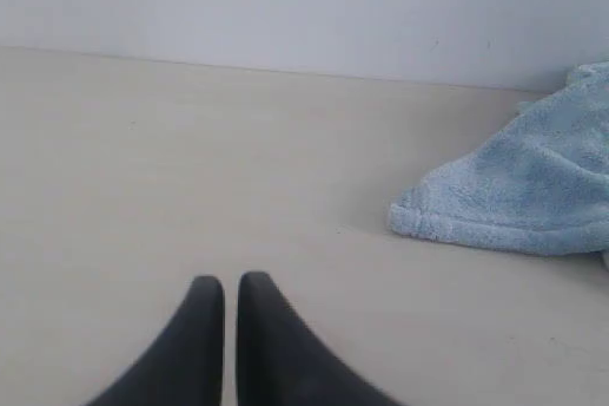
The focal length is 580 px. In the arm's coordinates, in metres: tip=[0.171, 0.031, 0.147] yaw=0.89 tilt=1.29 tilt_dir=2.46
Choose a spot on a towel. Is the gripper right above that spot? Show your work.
Towel: at (529, 191)
Going straight down, the gripper lands: below the image
Gap right in the image ≈ 0.232 m
Gap up in the image ≈ 0.283 m
Image right, in the arm's axes = (cos(yaw), sin(yaw)) = (cos(0.89), sin(0.89)) = (0.629, 0.777)
Image up, in the arm's axes = (-sin(yaw), cos(yaw)) = (-0.777, 0.629)
Move = gap right · image right + gap up · image up = 0.232 · (0.629, 0.777) + 0.283 · (-0.777, 0.629) = (-0.074, 0.358) m
Target = tip + move = (0.171, 0.031) + (-0.074, 0.358) = (0.097, 0.389) m
Length of the move = √((-0.074)² + 0.358²) = 0.366 m
Lined up (within 0.02 m)? 0.366 ≥ 0.02, so no
